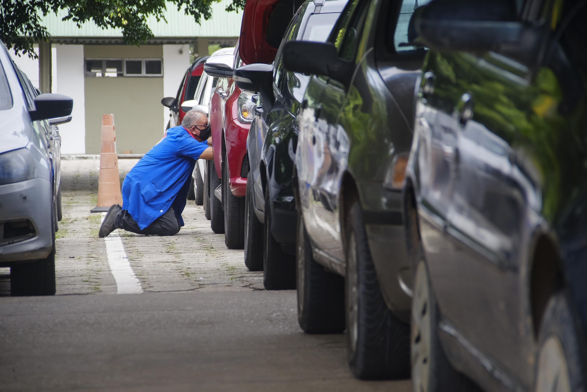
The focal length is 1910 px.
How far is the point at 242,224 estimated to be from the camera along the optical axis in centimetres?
1822

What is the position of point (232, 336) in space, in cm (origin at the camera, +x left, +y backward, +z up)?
(31, -973, -72)

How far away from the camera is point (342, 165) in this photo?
26.4 ft

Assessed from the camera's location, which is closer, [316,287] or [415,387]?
[415,387]

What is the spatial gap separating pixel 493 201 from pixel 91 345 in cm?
506

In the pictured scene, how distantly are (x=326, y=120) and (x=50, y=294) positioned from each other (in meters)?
4.23

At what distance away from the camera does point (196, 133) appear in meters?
21.4

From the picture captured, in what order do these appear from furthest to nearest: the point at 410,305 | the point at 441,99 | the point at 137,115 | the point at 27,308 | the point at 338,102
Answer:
the point at 137,115 → the point at 27,308 → the point at 338,102 → the point at 410,305 → the point at 441,99

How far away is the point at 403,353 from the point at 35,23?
3060cm

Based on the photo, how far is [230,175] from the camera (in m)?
17.2

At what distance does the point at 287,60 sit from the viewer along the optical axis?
360 inches

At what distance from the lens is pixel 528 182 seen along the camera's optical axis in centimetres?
407

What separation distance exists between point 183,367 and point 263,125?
20.2 feet

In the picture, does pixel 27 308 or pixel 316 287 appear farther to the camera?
pixel 27 308

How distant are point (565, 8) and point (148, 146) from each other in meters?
55.8

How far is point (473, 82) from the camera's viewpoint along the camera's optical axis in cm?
534

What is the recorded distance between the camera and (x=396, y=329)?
7.52 metres

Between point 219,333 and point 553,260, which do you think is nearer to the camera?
point 553,260

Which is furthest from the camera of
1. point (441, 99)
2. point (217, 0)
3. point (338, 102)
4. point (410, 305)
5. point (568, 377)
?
point (217, 0)

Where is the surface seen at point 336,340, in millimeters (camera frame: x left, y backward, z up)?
(-216, -9594, -726)

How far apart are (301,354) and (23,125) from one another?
3619 mm

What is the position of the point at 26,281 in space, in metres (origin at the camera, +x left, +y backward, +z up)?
(1.75, -12.51, -0.56)

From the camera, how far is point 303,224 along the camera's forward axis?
991 centimetres
